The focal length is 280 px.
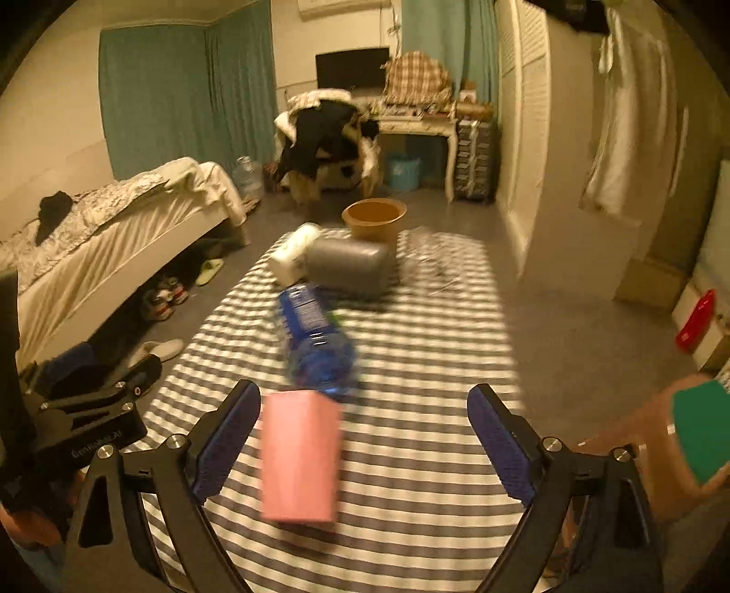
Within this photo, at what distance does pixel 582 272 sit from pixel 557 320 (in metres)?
0.33

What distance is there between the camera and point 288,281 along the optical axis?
0.40 m

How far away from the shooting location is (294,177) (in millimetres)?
1896

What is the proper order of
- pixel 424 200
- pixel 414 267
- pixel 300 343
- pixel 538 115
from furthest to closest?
1. pixel 424 200
2. pixel 538 115
3. pixel 414 267
4. pixel 300 343

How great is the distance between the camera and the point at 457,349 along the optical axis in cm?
30.2

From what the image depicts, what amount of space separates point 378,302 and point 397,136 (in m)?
2.50

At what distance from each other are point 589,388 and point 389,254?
97.3 cm

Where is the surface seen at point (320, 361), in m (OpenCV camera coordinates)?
(-0.038, 0.048, 0.237)

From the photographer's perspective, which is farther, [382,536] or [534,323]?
[534,323]

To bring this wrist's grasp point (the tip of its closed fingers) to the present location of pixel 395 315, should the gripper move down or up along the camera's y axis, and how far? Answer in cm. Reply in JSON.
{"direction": "up", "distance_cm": 2.5}

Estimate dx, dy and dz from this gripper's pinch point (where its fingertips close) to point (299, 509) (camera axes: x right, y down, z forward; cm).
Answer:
(-4.3, 9.2, 1.2)

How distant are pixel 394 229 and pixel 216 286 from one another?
1294mm

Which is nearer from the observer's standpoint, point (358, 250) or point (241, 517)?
point (241, 517)

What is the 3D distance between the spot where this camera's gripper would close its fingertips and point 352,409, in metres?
0.14

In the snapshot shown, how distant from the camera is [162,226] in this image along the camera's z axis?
1.06m

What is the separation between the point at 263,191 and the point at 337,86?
131.7 cm

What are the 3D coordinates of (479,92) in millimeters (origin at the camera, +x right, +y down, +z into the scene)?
(1010, -1895, 1808)

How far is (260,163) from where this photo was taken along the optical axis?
2530 mm

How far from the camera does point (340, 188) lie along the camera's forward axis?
2.38 metres

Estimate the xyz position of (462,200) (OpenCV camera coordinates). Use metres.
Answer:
(0.843, -0.917, 2.212)

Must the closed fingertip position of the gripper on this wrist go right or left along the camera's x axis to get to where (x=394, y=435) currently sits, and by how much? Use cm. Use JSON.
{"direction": "right", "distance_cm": 2.5}

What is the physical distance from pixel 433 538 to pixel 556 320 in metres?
1.21

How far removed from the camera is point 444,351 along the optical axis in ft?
0.99

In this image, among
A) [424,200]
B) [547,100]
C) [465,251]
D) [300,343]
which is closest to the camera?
[300,343]

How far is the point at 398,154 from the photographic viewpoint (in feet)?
7.81

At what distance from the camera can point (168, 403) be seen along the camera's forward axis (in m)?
0.25

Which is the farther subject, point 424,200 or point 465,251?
point 424,200
